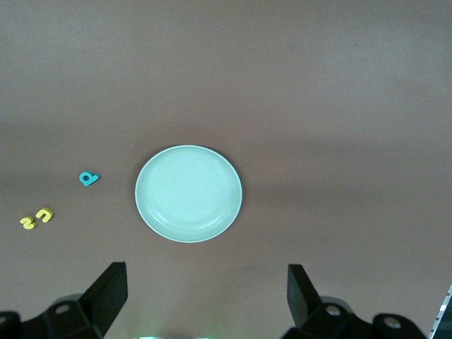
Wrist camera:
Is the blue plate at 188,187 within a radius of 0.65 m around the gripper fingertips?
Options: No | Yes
Yes
